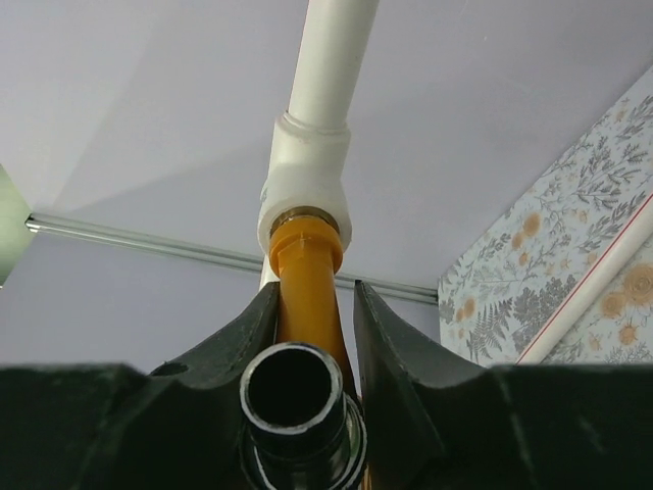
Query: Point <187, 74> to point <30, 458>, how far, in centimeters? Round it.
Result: 60
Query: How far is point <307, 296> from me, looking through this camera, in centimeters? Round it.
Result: 12
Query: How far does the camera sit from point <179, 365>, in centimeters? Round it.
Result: 8
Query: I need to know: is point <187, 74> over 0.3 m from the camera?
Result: Yes.
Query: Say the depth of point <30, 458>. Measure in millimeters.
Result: 30
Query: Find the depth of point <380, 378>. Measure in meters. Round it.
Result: 0.09
